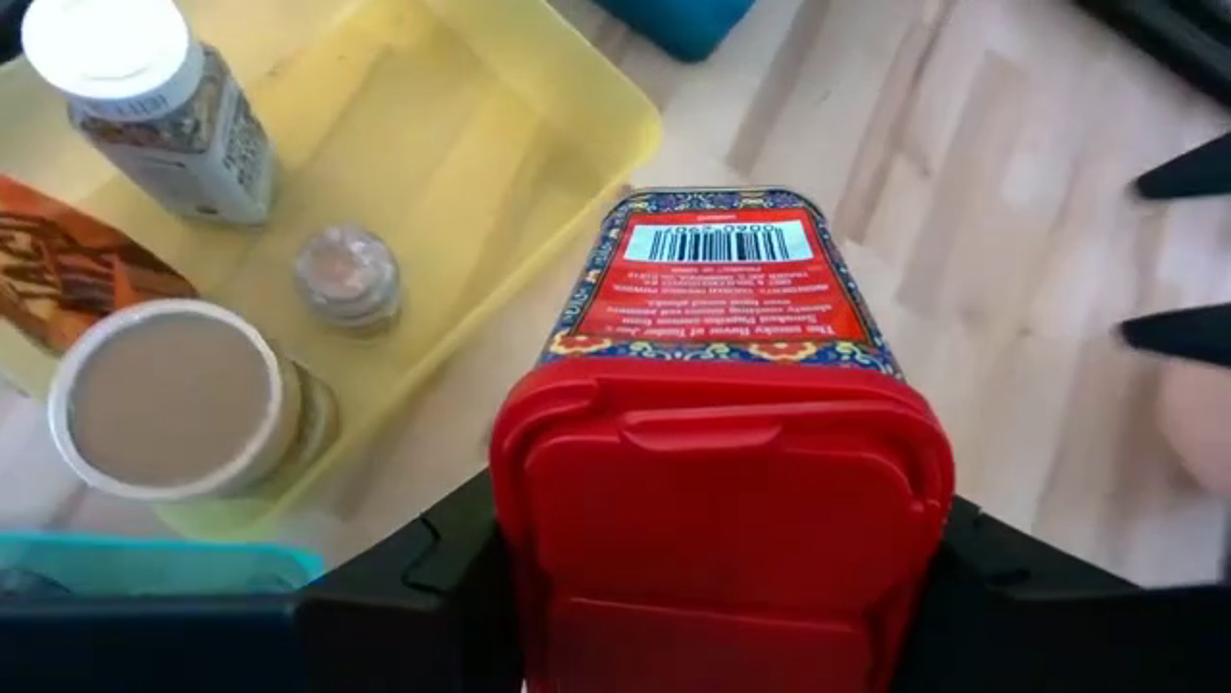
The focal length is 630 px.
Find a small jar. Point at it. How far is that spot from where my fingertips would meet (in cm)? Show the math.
Where the fingertips would meet: pixel (678, 461), depth ≈ 11.0 cm
Small jar: pixel (349, 280), depth ≈ 24.6 cm
Ahead = object depth − fingertip depth = 24.6 − 11.0 = 13.6 cm
Right of the fingertips ≈ -11.8 cm
Down from the fingertips ≈ -4.8 cm
Total distance = √(ahead² + right² + down²) = √(13.6² + (-11.8)² + (-4.8)²) = 18.6 cm
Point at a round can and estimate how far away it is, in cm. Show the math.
Pixel: (175, 407)
Edges: (173, 299), (173, 501)
Size in pixels = 501 − 299 = 202 px
Physical size ≈ 5.8 cm
Depth = focal length × physical size / size in pixels = 630 × 5.8 / 202 = 18.1 cm
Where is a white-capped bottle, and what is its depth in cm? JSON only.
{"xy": [164, 104], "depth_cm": 20.3}
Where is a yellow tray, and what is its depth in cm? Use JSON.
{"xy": [491, 135], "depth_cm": 33.7}
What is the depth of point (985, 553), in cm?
6.5
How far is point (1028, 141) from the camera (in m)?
0.431
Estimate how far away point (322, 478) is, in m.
0.283
